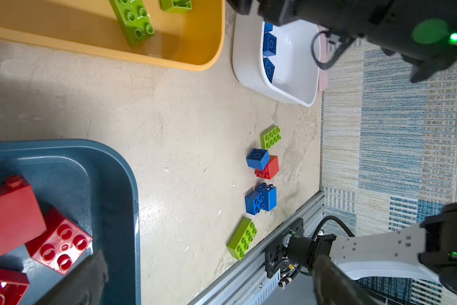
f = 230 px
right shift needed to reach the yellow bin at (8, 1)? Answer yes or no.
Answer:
No.
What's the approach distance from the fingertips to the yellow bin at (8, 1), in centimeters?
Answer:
Counting only the direction the gripper points, the yellow bin at (8, 1) is ahead of the jaw tips by 13.7 centimeters.
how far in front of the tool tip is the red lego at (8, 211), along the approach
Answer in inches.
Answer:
Measured along the approach axis, the fingertips are short of the red lego at (8, 211) by 2.3 inches.
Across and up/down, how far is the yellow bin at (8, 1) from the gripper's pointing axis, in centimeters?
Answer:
The in-plane displacement from the gripper axis to the yellow bin at (8, 1) amounts to 15.6 centimeters left and 9.9 centimeters up.
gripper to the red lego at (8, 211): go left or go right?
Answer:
Relative to the gripper, the red lego at (8, 211) is on the left.
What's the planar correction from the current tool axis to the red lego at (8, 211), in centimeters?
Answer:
The alignment correction needed for the red lego at (8, 211) in the gripper's frame is 14.2 centimeters left and 2.5 centimeters down.
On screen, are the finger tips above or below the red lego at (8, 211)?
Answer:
In the 2D image, the finger tips are below the red lego at (8, 211).
